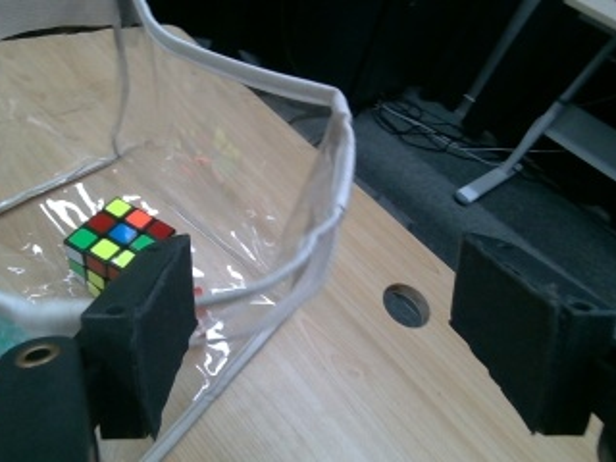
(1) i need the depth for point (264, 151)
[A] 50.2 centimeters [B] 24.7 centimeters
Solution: A
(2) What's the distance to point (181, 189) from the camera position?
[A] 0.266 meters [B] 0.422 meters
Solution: B
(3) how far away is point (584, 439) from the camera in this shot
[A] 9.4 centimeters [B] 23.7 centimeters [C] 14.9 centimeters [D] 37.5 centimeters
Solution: D
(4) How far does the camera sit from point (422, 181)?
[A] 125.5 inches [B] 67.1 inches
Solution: B
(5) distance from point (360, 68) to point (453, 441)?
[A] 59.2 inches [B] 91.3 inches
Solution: A
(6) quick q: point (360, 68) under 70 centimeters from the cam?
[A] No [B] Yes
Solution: A
